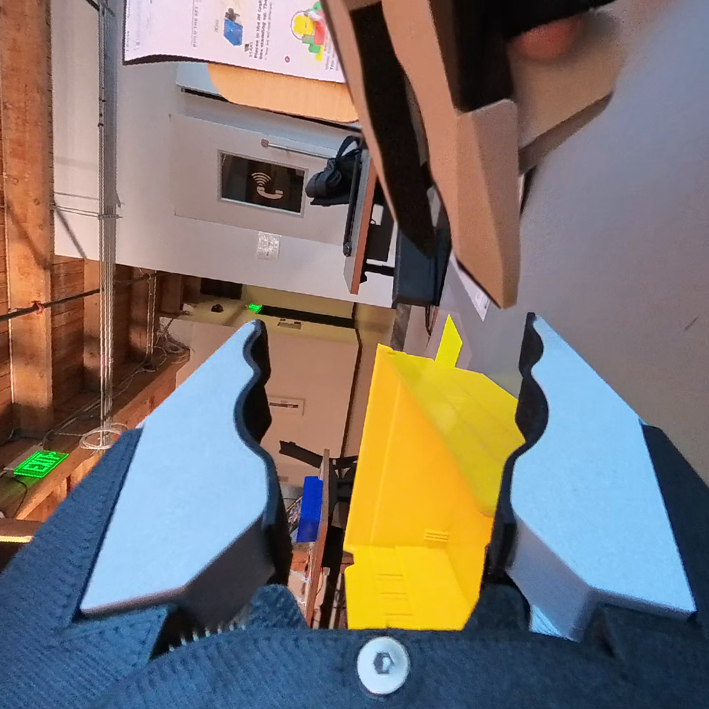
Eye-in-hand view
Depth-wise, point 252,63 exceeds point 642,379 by 364 mm.
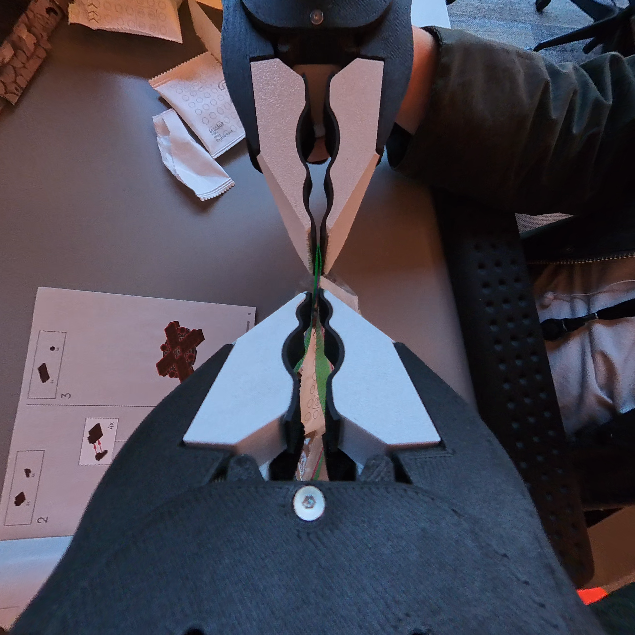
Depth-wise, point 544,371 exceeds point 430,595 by 268 mm.
